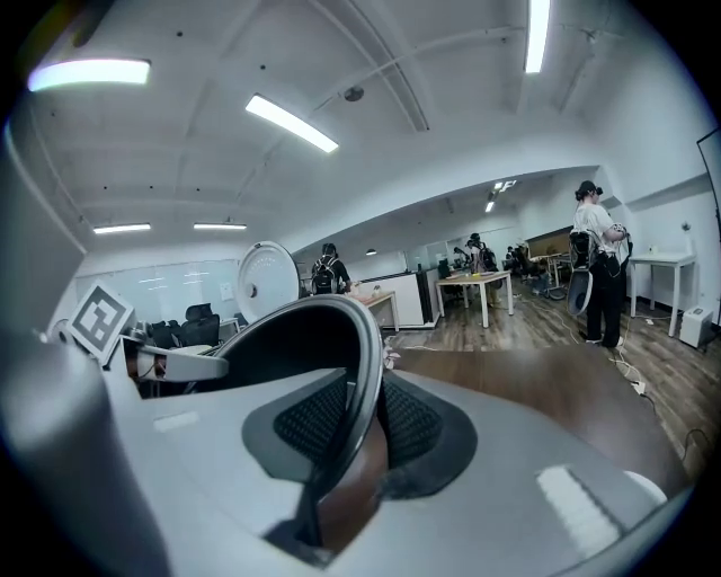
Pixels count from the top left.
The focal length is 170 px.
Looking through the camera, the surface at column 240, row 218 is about 4.17 m away.
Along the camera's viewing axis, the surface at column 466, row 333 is 2.20 m out.
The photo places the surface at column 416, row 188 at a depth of 2.53 m.
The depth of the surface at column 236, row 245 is 4.29 m.
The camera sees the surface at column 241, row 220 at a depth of 4.26 m.
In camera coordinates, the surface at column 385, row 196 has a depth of 2.82 m.
